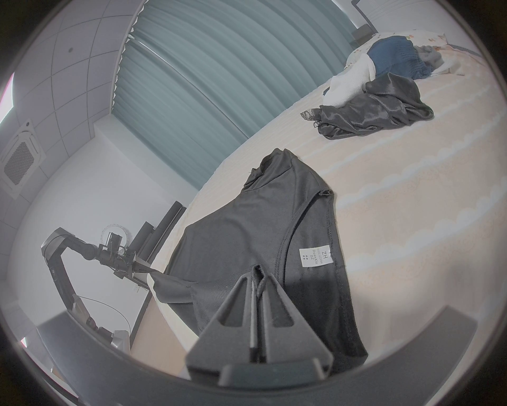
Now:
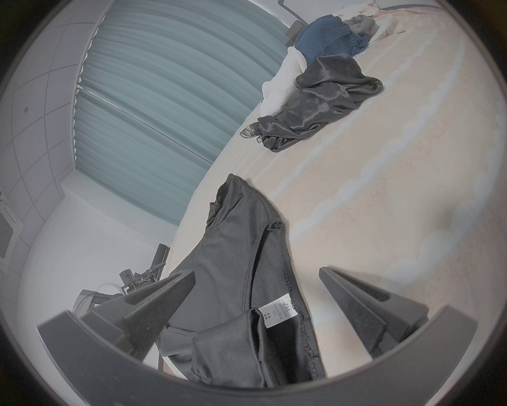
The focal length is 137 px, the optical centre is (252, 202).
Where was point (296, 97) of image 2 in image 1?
[362, 98]
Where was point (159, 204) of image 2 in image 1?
[186, 164]
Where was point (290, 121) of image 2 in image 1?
[352, 117]
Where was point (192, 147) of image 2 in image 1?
[233, 117]
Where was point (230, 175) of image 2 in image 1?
[277, 149]
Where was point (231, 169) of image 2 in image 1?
[276, 144]
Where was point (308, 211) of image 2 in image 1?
[355, 188]
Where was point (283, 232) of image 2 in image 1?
[332, 200]
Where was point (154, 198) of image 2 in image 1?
[182, 157]
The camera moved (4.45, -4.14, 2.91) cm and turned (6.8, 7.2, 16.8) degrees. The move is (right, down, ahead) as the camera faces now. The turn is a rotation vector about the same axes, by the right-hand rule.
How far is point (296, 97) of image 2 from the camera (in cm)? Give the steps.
Same point in image 1: (362, 98)
Lens distortion: too large to triangulate
Depth ~ 18.6 cm
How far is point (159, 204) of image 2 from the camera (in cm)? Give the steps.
Same point in image 1: (186, 164)
Lens distortion: too large to triangulate
Depth ~ 210.7 cm
